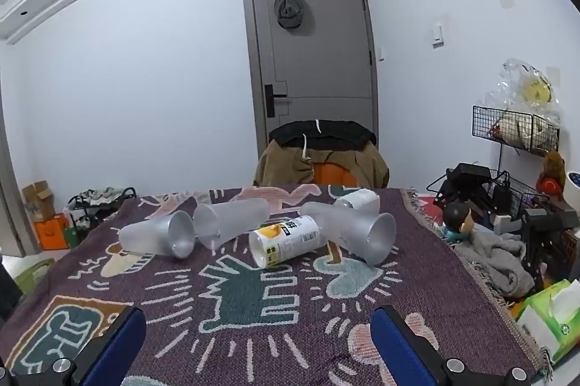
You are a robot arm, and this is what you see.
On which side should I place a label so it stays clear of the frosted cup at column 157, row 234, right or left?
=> Right
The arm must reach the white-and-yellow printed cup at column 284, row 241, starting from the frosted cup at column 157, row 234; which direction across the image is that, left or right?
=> Right
